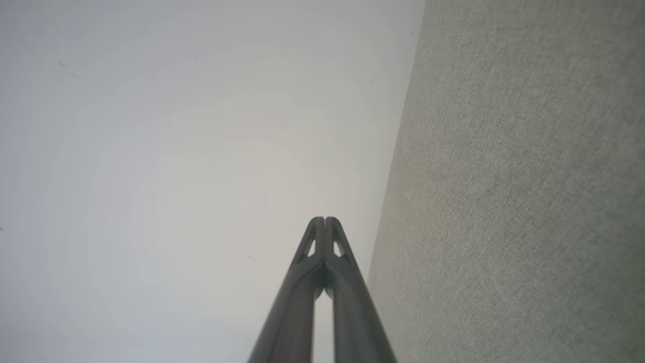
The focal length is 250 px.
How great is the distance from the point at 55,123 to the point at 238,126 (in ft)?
1.133

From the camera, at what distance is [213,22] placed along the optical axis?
42.7 centimetres

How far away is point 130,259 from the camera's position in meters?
0.599

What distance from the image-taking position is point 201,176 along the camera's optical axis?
1.756 feet

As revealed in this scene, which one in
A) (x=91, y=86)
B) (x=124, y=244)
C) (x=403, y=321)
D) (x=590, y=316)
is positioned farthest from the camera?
(x=124, y=244)

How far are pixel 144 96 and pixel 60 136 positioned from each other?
0.638 ft

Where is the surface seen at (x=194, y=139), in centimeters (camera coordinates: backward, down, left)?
(-50.2, -12.2, 25.9)

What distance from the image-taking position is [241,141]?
0.518 meters

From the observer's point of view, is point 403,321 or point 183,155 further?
point 183,155

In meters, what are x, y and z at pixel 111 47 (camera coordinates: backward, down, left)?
(-0.410, -0.262, 0.363)

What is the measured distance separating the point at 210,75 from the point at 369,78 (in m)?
0.306

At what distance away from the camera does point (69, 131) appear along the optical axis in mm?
461

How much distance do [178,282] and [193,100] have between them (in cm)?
46.2

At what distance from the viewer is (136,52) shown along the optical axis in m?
0.421

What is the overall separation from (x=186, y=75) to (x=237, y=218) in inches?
12.20

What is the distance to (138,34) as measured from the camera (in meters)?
0.410

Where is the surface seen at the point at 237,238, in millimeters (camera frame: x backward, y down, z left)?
(-614, 96, 212)

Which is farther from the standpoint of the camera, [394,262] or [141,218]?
[141,218]

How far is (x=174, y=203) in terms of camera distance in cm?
55.0

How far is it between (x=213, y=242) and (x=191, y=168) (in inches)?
7.50

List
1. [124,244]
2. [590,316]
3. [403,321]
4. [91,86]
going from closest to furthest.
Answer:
[590,316], [403,321], [91,86], [124,244]

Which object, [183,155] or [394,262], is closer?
[394,262]

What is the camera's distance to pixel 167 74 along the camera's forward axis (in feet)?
1.464
